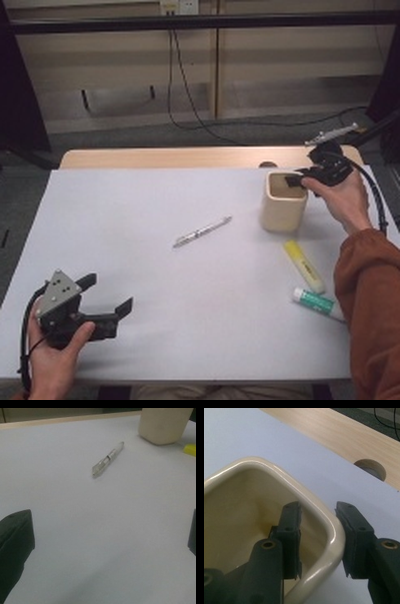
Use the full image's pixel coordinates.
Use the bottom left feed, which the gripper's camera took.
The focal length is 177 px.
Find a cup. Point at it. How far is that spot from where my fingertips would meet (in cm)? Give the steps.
Where the fingertips would meet: at (110, 516), depth ≈ 11.2 cm
Cup: at (164, 423), depth ≈ 35.4 cm
Forward = object depth - fingertip depth = 35.4 - 11.2 = 24.2 cm
Right of the fingertips ≈ 13.3 cm
Down from the fingertips ≈ -17.1 cm
Distance = √(forward² + right² + down²) = √(24.2² + 13.3² + (-17.1)²) = 32.5 cm
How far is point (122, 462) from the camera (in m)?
0.312
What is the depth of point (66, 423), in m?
0.433
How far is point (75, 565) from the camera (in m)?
0.159
